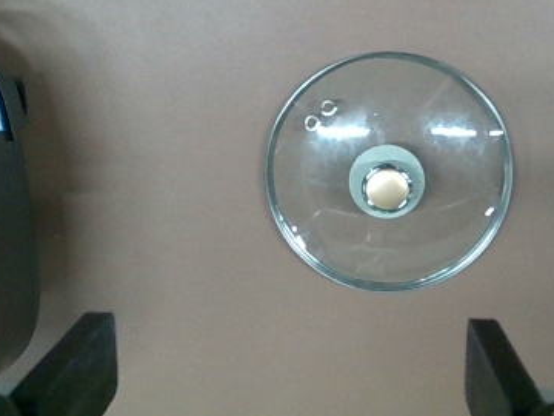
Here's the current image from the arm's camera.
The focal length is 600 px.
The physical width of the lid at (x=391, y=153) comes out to 23.9 centimeters.
